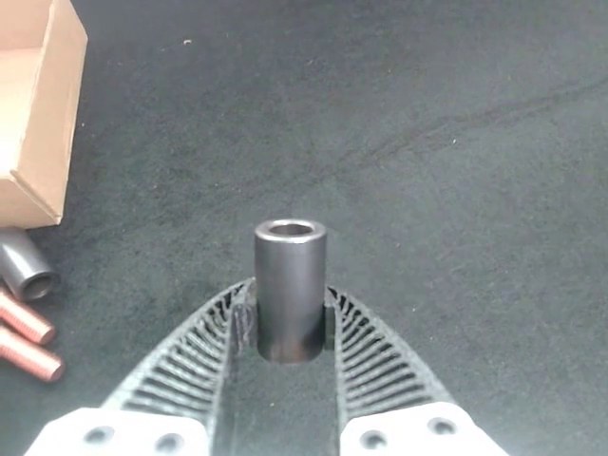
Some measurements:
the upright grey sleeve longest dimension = 3.9cm.
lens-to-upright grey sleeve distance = 11.0cm.
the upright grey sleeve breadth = 1.8cm.
